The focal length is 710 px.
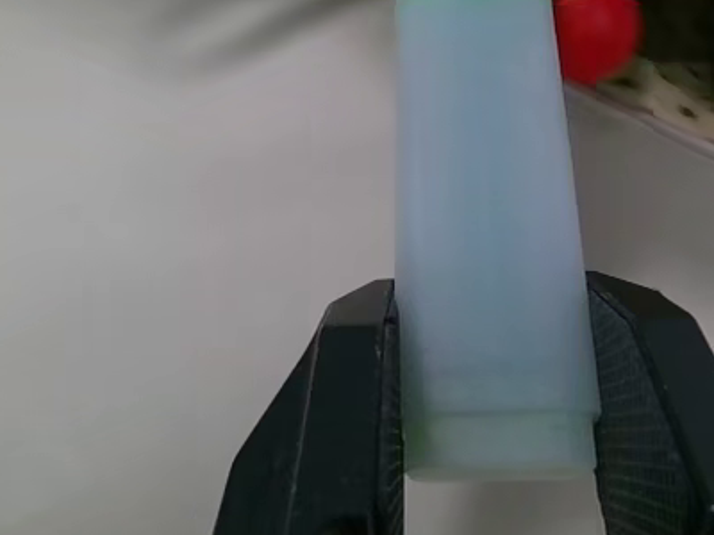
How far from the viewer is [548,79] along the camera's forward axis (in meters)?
0.096

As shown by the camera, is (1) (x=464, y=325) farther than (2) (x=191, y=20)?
No

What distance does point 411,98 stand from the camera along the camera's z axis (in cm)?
9.7

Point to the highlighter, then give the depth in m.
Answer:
(486, 172), 0.090 m

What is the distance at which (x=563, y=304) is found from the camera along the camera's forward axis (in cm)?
8.3

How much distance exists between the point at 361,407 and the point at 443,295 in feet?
0.075

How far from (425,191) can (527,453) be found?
35 mm

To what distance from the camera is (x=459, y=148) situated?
0.091m

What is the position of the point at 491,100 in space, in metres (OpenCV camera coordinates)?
(0.018, -0.022, 0.093)

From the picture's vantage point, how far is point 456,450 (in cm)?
7.9

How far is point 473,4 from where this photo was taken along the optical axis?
0.322 feet

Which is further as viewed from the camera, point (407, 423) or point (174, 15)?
point (174, 15)

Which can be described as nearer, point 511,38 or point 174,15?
point 511,38

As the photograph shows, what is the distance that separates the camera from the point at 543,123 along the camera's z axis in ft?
0.304

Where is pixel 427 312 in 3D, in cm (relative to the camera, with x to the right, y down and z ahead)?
(0.9, 0.6, 8.6)

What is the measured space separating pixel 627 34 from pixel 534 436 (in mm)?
71

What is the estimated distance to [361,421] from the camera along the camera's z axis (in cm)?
6.6

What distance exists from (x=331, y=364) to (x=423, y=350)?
0.052ft
